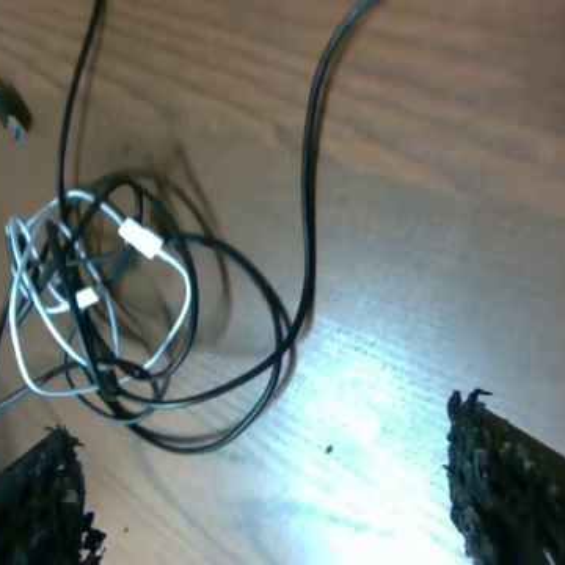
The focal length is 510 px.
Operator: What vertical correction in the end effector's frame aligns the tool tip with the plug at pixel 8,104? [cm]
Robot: 3.4cm up
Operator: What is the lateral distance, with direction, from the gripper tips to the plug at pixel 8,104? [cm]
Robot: 17.9cm to the left
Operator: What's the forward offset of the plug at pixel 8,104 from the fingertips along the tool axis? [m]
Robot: 0.318m
